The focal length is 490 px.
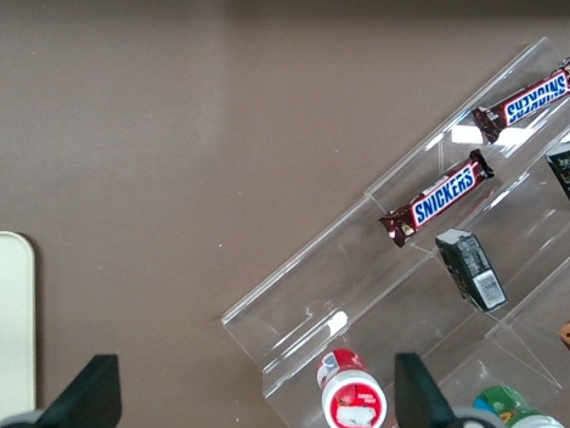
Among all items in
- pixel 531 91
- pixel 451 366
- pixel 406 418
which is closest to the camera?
pixel 406 418

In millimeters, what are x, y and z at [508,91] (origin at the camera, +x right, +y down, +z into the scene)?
(284, -156, 606)

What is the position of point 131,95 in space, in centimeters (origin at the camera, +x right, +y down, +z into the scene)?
(-19.1, -14.8, 59.8)

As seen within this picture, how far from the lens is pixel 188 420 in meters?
0.618

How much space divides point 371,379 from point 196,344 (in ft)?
0.916

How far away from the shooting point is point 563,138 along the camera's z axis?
22.26 inches

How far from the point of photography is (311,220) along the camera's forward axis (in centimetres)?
60.8

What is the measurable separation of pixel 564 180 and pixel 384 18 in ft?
0.960

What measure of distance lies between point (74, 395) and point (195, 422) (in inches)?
21.63

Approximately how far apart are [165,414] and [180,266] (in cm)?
18.4

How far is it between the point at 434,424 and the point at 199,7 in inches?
23.34

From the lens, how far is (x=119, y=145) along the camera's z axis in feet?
1.965

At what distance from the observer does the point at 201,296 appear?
1.996 ft

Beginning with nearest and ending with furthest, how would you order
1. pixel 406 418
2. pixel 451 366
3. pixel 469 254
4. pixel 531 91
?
pixel 406 418
pixel 469 254
pixel 531 91
pixel 451 366

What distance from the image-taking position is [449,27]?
0.609m

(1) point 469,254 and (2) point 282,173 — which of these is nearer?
(1) point 469,254

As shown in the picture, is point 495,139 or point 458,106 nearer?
point 495,139

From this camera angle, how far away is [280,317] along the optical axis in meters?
0.606

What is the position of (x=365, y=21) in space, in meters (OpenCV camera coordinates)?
(0.102, -0.246, 0.605)

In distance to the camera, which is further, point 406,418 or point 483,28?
point 483,28

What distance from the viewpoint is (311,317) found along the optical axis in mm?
602

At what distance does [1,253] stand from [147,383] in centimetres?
23.9

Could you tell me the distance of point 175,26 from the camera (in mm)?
597
